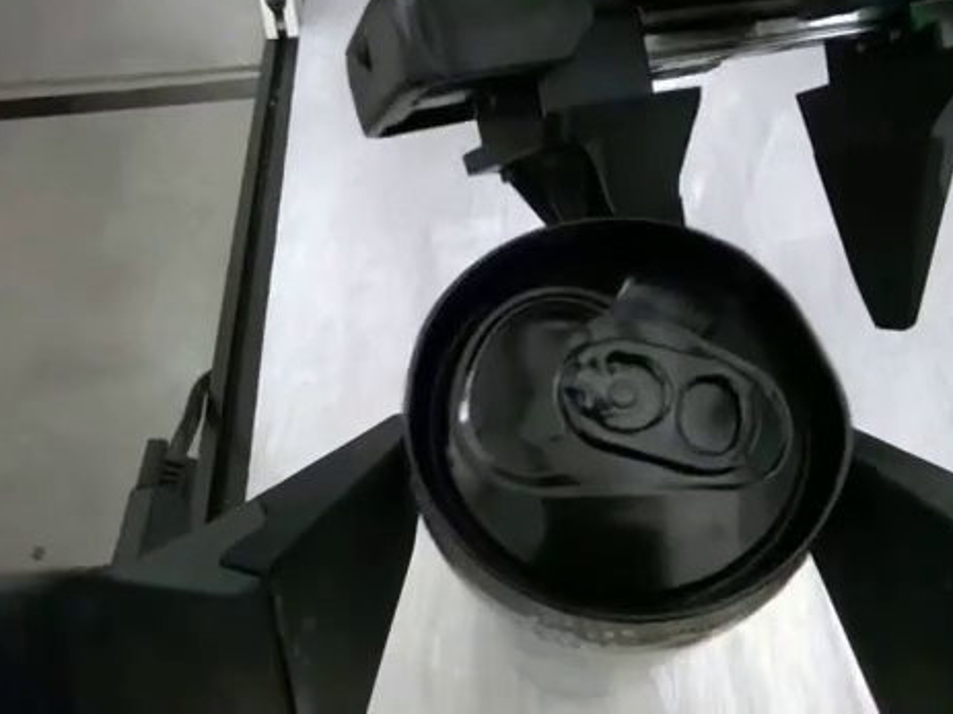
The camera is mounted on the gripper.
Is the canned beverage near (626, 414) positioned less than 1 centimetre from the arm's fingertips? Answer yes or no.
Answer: No
